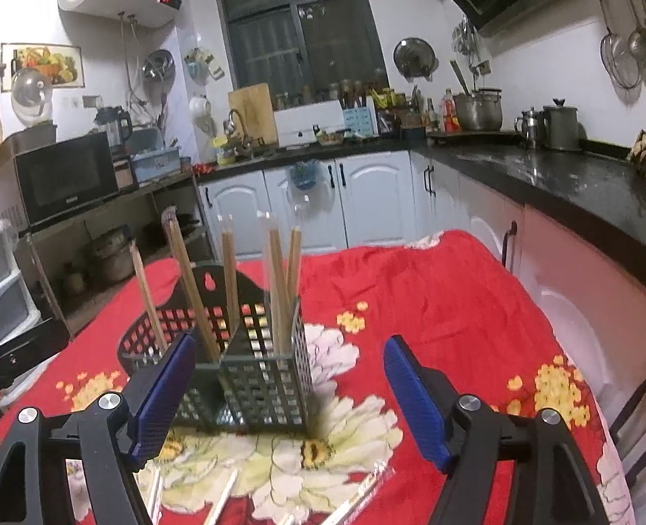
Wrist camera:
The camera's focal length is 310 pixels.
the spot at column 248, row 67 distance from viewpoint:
204 cm
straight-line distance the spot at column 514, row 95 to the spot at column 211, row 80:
202 cm
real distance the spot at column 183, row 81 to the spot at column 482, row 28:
187 cm
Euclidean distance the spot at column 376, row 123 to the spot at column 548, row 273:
183 cm
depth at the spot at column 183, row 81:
170 cm
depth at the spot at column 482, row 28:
103 cm
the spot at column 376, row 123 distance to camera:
193 cm
